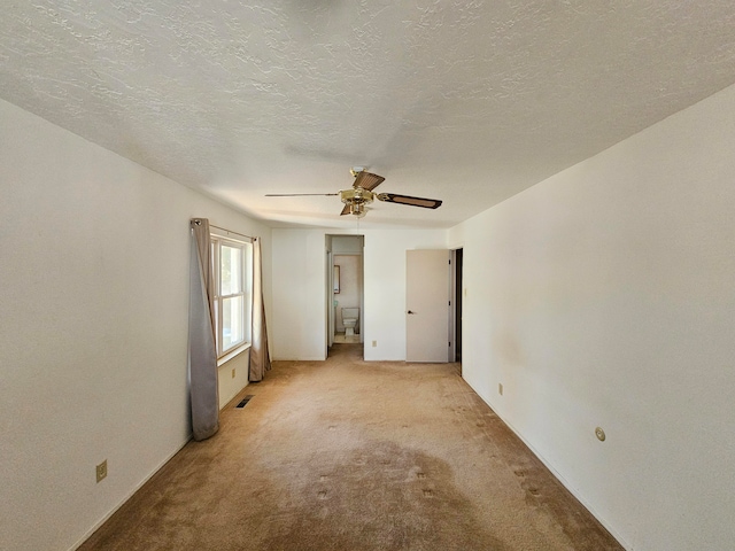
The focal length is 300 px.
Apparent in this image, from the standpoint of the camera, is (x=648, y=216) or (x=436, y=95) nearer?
(x=436, y=95)

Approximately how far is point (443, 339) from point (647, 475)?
3.52m

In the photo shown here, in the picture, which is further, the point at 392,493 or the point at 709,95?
the point at 392,493

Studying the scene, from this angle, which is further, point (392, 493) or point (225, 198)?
point (225, 198)

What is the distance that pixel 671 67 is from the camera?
41.3 inches

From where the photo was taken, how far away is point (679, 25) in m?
0.88

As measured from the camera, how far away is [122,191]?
194 centimetres

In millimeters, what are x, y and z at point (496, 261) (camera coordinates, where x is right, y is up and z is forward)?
(1417, 157, 3254)

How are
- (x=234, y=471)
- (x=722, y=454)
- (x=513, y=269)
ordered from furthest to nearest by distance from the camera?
1. (x=513, y=269)
2. (x=234, y=471)
3. (x=722, y=454)

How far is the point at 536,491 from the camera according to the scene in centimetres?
203

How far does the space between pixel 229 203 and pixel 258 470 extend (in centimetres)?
256

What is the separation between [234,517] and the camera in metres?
1.82

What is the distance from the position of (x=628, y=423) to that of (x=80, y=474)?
299cm

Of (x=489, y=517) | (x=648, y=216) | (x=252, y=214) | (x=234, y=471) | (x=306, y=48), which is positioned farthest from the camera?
(x=252, y=214)

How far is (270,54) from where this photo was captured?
998mm

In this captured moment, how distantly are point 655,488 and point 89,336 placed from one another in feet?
10.1

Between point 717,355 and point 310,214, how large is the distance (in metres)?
3.46

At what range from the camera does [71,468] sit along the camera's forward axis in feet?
5.16

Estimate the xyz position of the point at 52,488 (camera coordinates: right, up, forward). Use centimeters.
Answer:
(-157, -106, 148)

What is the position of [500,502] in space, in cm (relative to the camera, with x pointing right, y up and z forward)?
(87, -149, 194)

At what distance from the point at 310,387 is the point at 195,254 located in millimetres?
2228

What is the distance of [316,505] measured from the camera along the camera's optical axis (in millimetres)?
1910

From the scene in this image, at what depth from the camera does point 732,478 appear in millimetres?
1158
